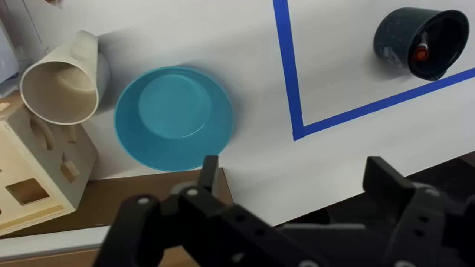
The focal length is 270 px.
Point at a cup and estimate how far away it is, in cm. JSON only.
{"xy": [65, 81], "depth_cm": 39.2}
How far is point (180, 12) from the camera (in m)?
0.393
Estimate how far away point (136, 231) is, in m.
0.091
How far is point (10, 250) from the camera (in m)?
0.373
